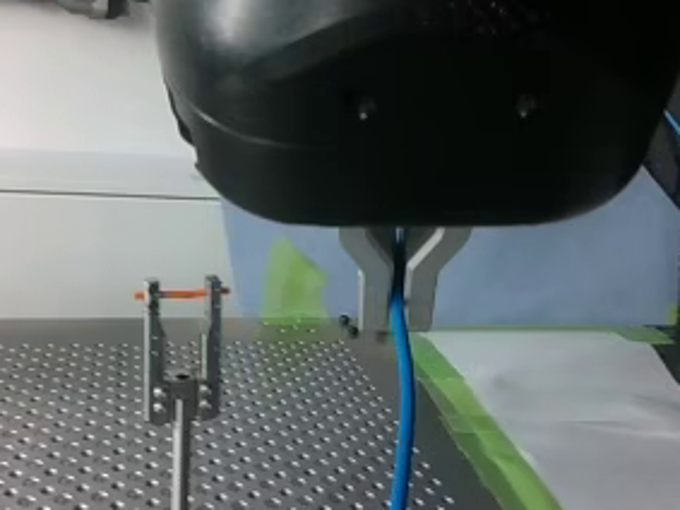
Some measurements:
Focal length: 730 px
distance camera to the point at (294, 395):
22.8 inches.
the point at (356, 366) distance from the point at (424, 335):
4.9 inches.
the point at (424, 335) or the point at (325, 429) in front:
The point at (325, 429).
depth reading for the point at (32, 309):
44.0 inches.
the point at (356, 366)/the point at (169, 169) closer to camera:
The point at (356, 366).
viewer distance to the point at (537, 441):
21.6 inches.
